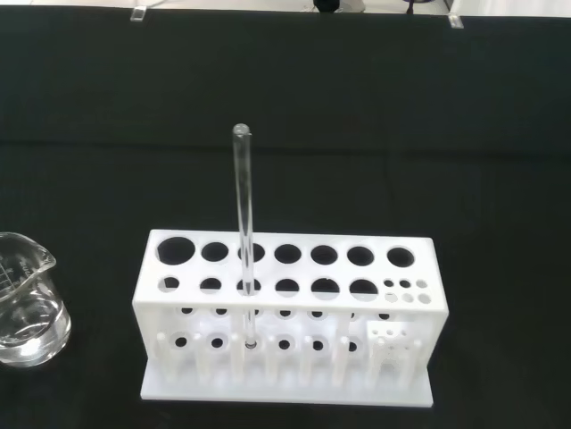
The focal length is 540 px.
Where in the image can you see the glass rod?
[242,231]

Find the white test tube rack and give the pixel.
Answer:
(288, 312)

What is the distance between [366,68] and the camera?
767mm

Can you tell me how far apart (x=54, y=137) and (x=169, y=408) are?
14.73 inches

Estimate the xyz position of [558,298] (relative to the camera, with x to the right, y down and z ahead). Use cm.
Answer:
(25.0, 7.6, 50.9)

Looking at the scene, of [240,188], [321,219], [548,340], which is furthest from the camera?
[321,219]

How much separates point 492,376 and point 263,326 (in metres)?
0.194

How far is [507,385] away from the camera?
44.9 centimetres

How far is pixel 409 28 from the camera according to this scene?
84.6 centimetres

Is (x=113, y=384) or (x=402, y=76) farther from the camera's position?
(x=402, y=76)

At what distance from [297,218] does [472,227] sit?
0.181m

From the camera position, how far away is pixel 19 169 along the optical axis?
0.606m

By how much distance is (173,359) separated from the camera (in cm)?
41.8

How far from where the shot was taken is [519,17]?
87.8cm

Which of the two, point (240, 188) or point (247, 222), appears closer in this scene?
point (240, 188)

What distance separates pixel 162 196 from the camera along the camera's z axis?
0.584 metres

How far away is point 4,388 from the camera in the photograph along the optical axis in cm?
43.4

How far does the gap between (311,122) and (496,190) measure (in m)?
0.231

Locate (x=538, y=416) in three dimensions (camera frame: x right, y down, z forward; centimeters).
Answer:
(19.6, 15.8, 43.1)
